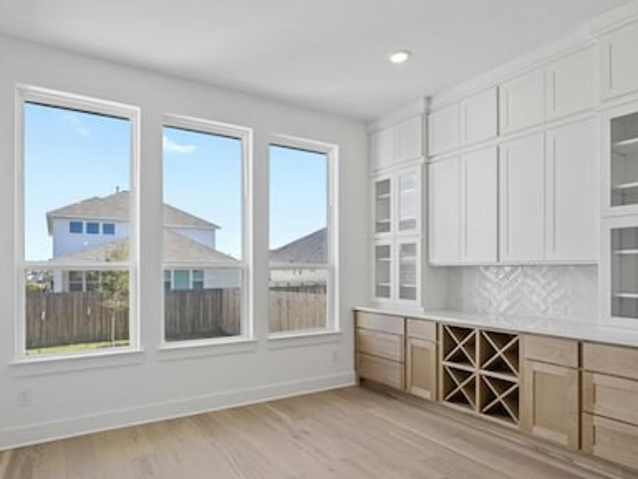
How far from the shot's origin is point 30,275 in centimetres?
317

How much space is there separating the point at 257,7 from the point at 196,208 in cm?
176

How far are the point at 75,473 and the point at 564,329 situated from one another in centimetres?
339

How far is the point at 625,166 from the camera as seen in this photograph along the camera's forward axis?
309 centimetres

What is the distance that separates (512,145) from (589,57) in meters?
0.75

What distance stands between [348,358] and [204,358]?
1.66m

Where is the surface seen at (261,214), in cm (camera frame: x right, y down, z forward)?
(-57, -23, 425)

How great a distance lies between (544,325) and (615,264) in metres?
0.63

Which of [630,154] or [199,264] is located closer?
[630,154]

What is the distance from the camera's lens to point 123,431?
3.24m

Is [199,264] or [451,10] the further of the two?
[199,264]

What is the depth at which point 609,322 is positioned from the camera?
3.01 m

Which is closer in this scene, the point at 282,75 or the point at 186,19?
the point at 186,19

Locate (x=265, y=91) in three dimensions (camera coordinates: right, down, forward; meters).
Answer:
(-0.51, -1.37, 4.21)

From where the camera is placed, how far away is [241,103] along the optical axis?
13.8 feet

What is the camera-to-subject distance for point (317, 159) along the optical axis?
4.86 meters

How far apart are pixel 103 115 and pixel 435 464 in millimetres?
3638

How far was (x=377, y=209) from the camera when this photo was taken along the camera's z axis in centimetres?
507

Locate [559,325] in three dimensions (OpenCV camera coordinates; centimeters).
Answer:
(177, 65, 331)

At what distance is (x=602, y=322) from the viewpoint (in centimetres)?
305

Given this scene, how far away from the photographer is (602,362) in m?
2.76
